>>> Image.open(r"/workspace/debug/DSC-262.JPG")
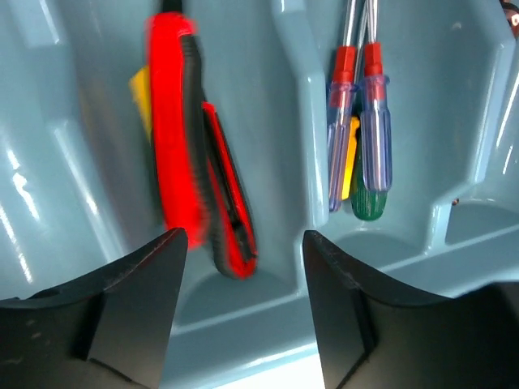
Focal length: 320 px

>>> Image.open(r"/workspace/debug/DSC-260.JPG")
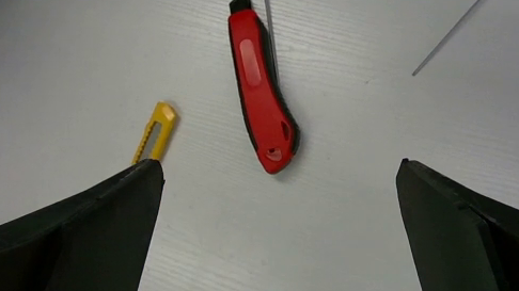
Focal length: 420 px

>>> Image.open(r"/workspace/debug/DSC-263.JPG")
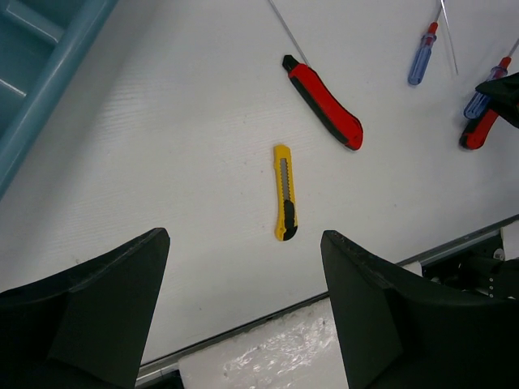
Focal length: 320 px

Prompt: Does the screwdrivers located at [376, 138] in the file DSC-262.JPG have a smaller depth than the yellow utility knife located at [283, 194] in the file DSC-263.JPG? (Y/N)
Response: Y

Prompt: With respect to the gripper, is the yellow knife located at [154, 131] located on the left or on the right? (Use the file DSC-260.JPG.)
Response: left

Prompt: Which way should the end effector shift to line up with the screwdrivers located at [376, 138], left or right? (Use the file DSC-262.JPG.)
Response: right

